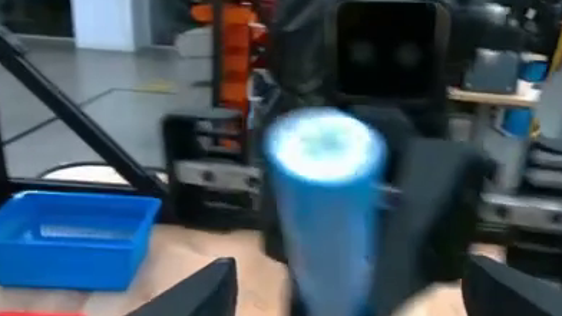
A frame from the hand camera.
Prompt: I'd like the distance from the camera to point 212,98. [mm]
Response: 2627 mm

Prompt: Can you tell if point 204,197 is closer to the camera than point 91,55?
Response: Yes

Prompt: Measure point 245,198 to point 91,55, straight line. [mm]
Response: 5671 mm

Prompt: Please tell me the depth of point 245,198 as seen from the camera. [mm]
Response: 216 mm

